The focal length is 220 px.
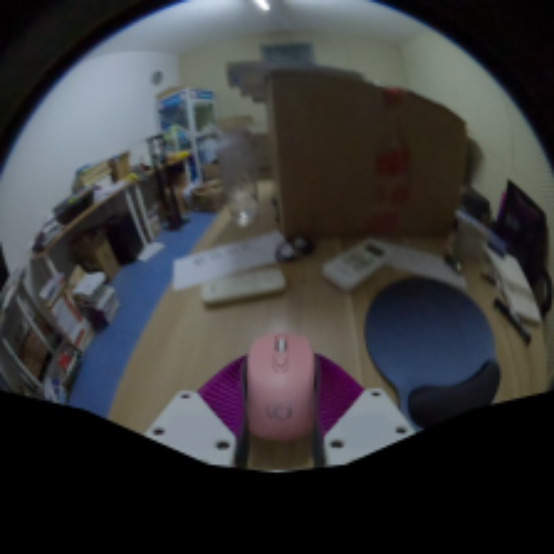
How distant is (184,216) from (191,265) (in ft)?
7.96

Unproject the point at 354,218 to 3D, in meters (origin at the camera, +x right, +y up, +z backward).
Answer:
(0.144, 0.107, -0.376)

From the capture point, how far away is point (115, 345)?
1.06 metres

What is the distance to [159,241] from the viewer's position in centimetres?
207.2

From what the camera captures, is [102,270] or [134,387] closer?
[134,387]

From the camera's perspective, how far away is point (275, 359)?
0.15 metres

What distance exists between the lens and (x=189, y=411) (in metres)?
0.09

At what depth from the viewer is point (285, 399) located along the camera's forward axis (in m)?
0.13

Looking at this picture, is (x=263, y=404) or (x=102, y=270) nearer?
(x=263, y=404)

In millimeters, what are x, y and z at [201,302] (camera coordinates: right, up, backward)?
(-110, -38, -299)

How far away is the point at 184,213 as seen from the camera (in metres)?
2.53

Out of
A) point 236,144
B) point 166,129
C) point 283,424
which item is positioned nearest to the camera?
point 283,424

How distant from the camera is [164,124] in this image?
228.7 centimetres

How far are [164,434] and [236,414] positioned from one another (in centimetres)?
3.9

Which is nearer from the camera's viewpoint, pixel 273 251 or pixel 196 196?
pixel 273 251

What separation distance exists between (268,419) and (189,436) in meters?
0.07

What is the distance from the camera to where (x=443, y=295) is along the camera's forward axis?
26.1 cm

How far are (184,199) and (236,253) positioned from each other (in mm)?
2566

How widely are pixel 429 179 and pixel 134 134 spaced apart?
3.19 m

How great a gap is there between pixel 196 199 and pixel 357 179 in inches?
99.37

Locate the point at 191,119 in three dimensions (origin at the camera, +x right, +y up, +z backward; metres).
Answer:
(-1.184, 2.159, -2.210)

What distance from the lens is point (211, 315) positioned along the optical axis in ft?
0.92

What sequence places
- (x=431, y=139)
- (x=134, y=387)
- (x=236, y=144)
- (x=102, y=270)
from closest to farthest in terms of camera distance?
(x=134, y=387)
(x=431, y=139)
(x=236, y=144)
(x=102, y=270)
